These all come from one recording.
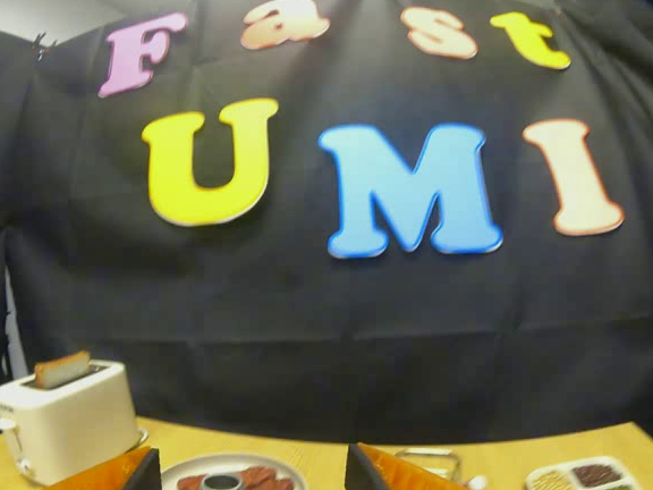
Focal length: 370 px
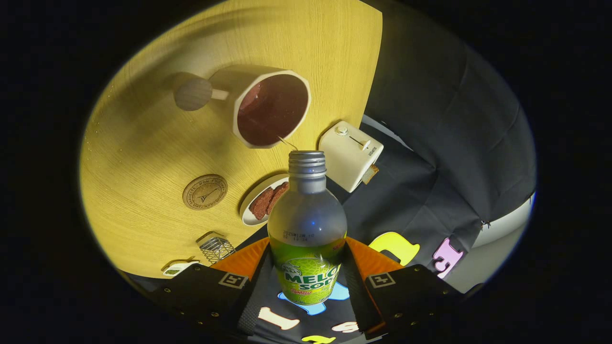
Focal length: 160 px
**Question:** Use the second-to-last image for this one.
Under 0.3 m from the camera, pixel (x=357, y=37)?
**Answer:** Nope

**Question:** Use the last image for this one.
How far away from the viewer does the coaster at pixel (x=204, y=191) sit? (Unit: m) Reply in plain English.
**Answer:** The camera is separated from the coaster at pixel (x=204, y=191) by 0.235 m.

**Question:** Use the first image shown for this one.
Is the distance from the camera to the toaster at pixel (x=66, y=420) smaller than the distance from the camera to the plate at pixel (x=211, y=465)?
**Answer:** Yep

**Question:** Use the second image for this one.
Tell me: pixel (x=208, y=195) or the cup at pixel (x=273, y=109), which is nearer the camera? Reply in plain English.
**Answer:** Between pixel (x=208, y=195) and the cup at pixel (x=273, y=109), the one that comes first in depth is the cup at pixel (x=273, y=109).

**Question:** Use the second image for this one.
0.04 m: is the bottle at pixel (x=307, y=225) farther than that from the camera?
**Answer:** Yep

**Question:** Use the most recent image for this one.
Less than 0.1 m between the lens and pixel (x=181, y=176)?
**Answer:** Nope

